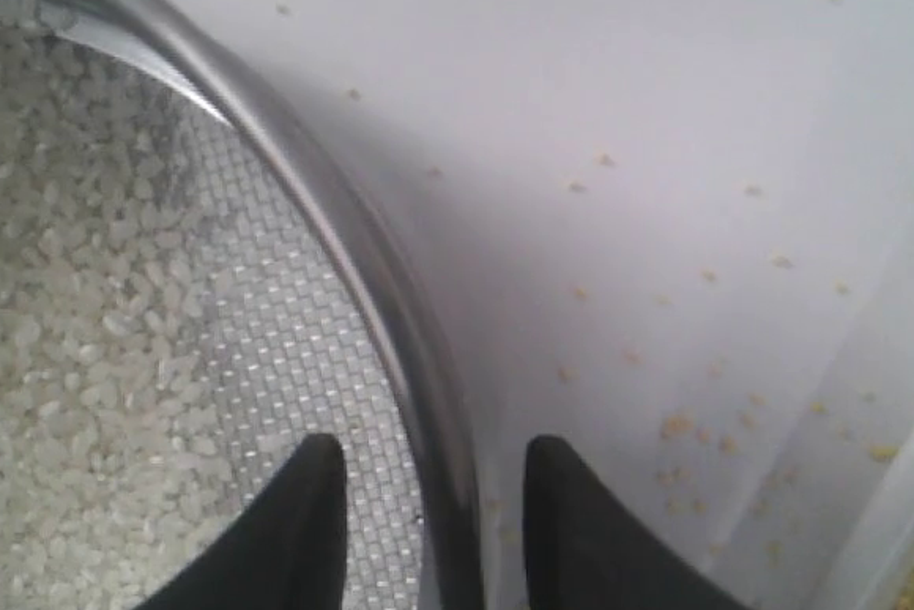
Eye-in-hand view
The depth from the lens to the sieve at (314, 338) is fourteen centimetres.
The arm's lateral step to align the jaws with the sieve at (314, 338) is two centimetres to the left.
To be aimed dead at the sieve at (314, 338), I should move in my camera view up.
